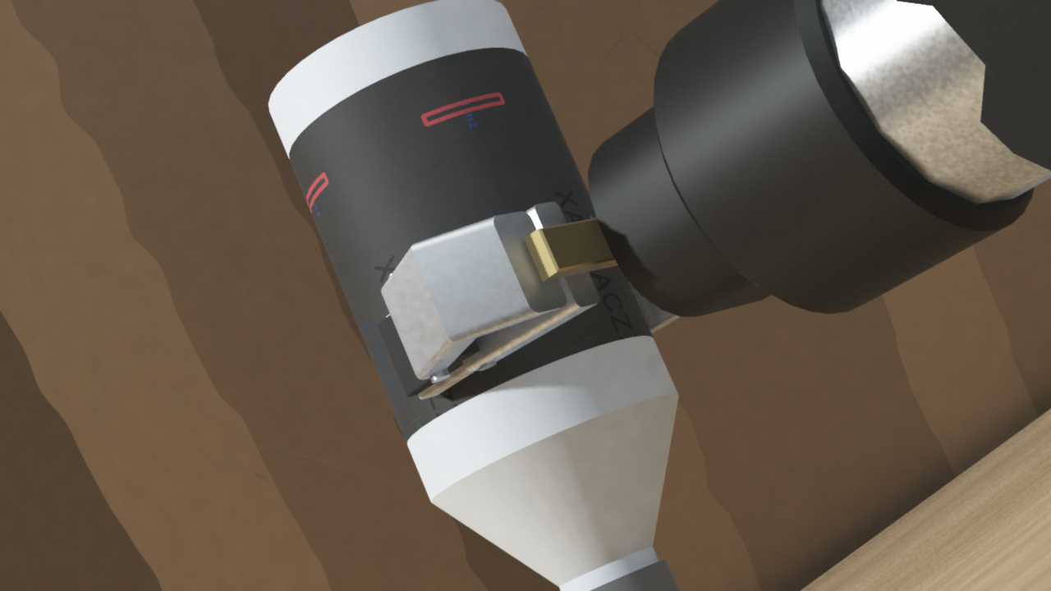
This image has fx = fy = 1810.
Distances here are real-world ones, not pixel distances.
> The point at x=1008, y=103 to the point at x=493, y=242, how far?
Around 11.5 cm
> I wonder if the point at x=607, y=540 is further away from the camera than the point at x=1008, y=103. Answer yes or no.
Yes
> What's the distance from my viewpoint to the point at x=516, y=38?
Around 47.6 cm
